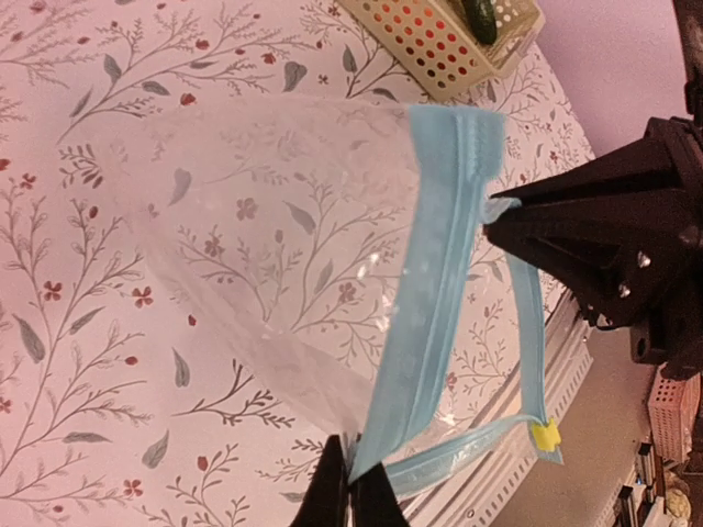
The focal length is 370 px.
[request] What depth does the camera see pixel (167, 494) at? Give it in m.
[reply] 0.201
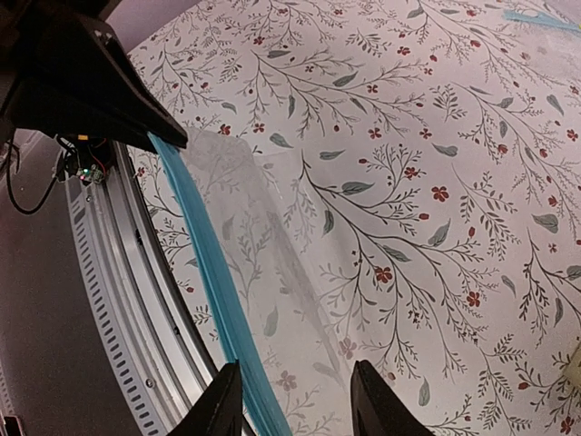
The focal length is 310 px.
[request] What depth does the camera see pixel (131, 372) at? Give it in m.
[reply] 0.295
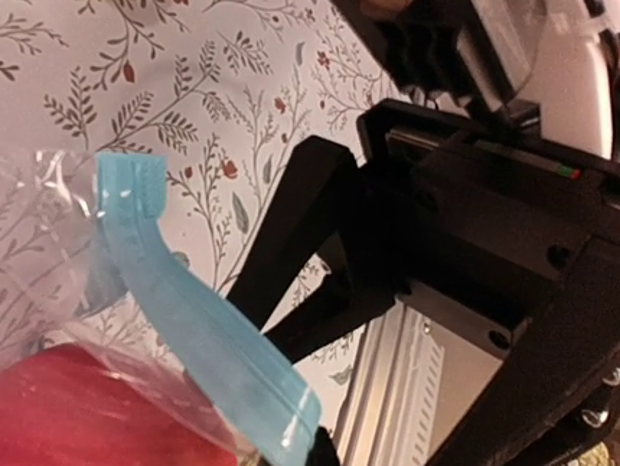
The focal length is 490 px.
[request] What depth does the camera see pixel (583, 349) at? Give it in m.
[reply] 0.079
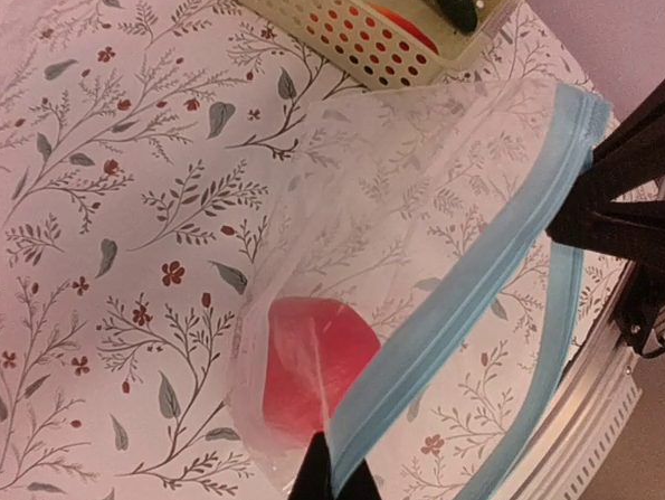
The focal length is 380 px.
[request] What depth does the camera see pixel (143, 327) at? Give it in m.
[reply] 0.228
